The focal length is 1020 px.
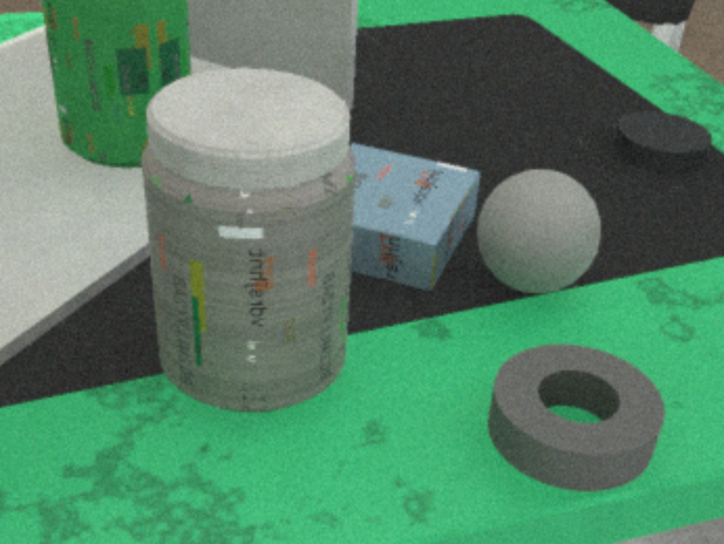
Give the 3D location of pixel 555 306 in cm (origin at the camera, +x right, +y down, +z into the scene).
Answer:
(9.1, 1.6, 47.6)

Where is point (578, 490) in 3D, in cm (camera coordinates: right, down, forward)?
(8.1, 8.2, 37.4)

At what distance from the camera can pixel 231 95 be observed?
14.69 inches

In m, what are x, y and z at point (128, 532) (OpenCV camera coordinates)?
(-0.080, 0.090, 0.347)

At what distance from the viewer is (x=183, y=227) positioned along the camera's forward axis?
35.5 cm

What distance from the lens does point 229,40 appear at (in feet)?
2.15

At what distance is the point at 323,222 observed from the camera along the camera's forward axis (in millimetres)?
361

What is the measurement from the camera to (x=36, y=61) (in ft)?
2.15

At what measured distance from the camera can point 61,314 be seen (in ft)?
1.46

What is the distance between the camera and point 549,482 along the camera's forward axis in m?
0.38

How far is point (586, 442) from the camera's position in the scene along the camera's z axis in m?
0.37

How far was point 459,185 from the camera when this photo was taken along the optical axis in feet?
1.68
